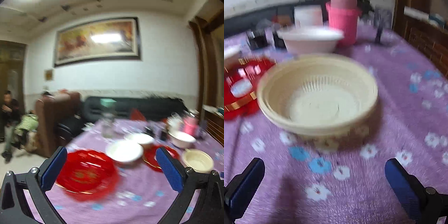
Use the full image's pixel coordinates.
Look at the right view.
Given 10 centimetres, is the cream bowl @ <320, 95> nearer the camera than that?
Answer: no
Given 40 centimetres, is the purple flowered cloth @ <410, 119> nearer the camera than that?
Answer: yes
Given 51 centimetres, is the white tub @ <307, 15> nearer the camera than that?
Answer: yes
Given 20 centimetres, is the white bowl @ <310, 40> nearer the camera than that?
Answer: no
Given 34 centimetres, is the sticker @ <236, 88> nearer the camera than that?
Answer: yes
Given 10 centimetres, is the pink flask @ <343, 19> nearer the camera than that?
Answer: no
